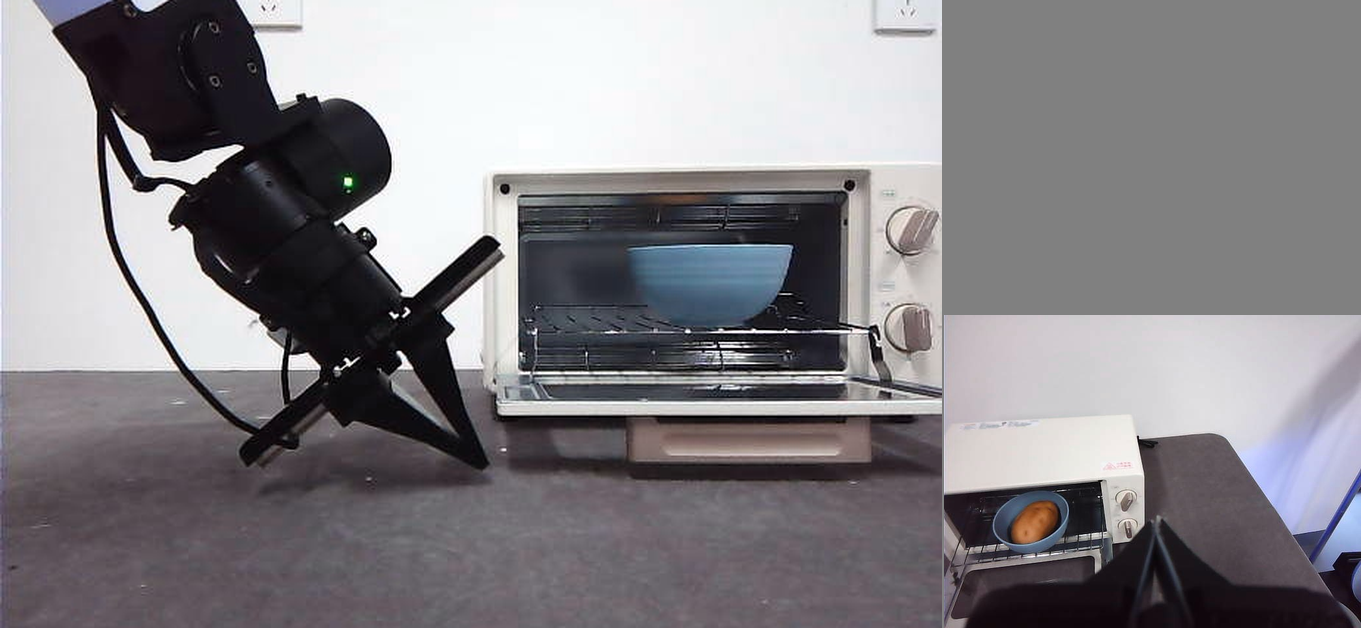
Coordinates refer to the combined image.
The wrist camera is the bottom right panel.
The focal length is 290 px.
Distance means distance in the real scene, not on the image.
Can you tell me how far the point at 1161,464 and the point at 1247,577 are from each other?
38.4 centimetres

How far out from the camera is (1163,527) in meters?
0.121

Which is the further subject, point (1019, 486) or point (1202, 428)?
point (1202, 428)

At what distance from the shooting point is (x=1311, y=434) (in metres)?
1.076

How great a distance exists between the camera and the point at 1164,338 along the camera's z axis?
75.0 cm

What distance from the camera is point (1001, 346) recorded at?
685 mm

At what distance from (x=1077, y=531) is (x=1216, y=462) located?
17.94 inches

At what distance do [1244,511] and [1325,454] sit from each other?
652 millimetres

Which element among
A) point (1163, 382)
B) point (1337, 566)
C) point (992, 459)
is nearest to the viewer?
point (992, 459)

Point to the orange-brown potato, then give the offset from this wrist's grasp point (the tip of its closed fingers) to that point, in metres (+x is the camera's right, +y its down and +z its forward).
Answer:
(1034, 521), offset (-0.208, 0.060, 0.364)

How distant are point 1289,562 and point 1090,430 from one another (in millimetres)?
487

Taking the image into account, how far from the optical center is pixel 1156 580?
0.418ft

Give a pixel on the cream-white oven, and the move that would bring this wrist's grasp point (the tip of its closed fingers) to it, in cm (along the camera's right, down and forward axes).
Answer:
(1042, 454), offset (-20.0, -5.3, 38.0)

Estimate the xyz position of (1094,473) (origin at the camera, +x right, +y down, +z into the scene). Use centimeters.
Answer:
(-10.3, 0.4, 48.2)

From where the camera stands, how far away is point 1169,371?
81.1cm

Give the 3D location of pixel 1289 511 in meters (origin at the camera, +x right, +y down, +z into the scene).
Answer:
(0.617, 0.192, 1.379)

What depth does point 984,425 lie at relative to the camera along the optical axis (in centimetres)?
57.7

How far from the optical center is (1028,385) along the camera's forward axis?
29.82 inches

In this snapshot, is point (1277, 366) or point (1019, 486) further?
point (1277, 366)
